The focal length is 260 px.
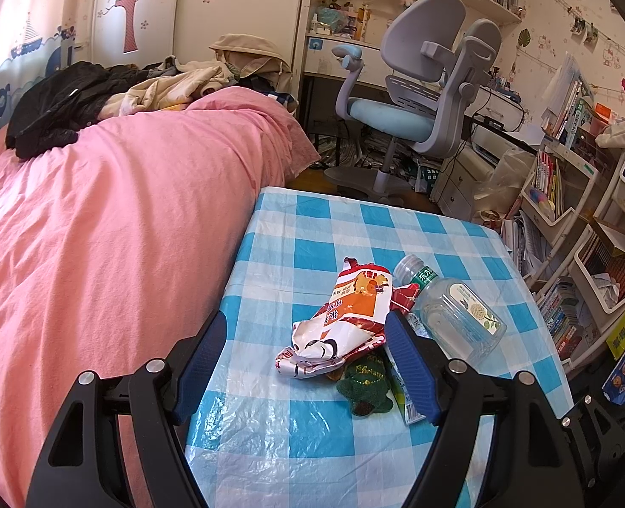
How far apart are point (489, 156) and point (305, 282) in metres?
1.208

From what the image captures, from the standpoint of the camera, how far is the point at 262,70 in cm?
86.1

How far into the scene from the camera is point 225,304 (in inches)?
10.52

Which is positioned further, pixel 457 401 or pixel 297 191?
pixel 297 191

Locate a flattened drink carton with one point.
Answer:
(404,394)

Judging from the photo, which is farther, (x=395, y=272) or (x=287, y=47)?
(x=287, y=47)

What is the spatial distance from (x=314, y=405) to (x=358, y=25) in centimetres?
166.7

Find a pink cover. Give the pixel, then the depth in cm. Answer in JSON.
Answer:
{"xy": [106, 224], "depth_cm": 25.0}

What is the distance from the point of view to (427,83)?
61.2 centimetres

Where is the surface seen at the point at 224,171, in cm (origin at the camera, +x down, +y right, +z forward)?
(-13.5, -14.3, 39.6)

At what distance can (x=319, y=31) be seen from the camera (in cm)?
89.8

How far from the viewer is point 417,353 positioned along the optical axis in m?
0.083

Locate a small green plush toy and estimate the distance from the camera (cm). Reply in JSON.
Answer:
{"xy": [366, 381], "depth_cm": 20.3}

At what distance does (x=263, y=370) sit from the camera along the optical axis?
22.3cm

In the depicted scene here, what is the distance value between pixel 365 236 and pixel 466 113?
1.167 m

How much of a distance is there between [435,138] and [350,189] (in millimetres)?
507

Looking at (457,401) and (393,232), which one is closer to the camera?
(457,401)

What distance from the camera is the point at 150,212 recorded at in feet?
0.909

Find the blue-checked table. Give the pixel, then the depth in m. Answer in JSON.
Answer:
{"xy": [306, 233], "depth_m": 0.379}

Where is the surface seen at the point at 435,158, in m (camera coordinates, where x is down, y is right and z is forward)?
(-0.570, 0.747, 1.391)

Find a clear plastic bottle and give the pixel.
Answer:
[455,313]

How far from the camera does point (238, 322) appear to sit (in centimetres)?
25.5
